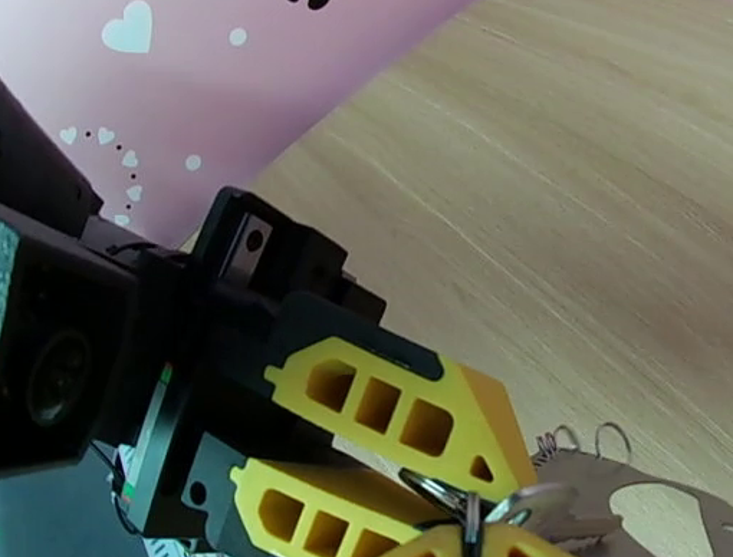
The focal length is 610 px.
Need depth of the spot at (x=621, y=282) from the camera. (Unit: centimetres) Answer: Roughly 43.6 cm.
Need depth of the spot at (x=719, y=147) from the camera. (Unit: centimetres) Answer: Roughly 45.1 cm.
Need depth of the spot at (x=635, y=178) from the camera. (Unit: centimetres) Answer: Roughly 47.8 cm.
